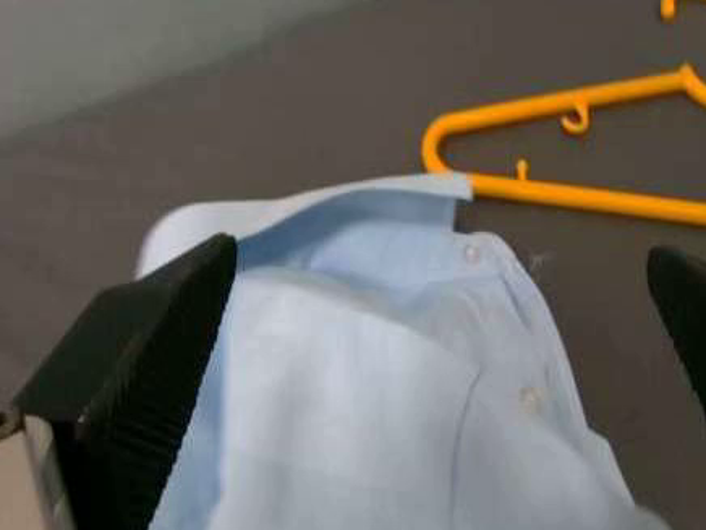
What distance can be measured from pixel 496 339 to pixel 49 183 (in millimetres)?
335

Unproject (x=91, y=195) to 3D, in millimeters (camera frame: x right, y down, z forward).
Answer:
(-186, -37, 390)

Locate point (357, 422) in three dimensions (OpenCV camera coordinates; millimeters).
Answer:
(2, 50, 223)

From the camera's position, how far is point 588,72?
0.359m

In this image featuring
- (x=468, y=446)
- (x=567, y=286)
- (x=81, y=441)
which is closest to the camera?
(x=81, y=441)

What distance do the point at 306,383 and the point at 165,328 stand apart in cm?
13.9

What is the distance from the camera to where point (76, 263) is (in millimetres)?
365

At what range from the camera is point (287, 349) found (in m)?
0.233

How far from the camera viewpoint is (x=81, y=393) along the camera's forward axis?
0.079 meters

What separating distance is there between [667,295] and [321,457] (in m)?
0.149

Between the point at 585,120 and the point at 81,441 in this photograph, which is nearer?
the point at 81,441

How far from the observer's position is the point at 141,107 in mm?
422

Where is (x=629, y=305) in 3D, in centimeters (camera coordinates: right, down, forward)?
(16.4, 1.8, 29.8)

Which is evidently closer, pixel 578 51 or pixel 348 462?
pixel 348 462

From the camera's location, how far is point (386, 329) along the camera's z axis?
0.755ft

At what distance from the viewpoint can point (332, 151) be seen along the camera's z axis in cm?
36.8

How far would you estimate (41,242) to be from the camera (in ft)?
1.239

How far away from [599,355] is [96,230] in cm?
33.3

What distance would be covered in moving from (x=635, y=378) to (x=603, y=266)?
0.054m

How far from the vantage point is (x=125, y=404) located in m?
0.081

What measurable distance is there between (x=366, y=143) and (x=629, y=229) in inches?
6.97

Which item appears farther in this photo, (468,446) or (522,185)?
(522,185)

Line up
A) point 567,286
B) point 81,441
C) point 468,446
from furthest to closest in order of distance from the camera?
point 567,286 > point 468,446 > point 81,441
